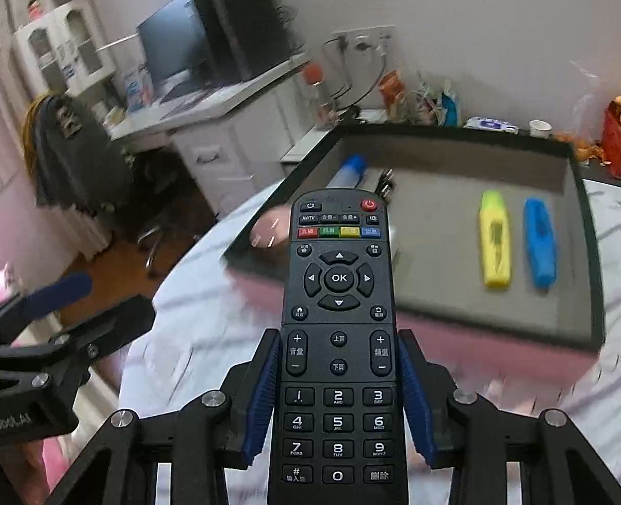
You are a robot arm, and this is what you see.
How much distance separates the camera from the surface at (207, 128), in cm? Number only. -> 90
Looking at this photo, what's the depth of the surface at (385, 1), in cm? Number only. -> 82
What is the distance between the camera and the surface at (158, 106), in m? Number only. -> 1.29
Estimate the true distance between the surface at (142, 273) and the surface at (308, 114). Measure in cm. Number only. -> 122
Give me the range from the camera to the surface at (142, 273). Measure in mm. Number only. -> 1613
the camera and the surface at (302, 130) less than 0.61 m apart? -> no
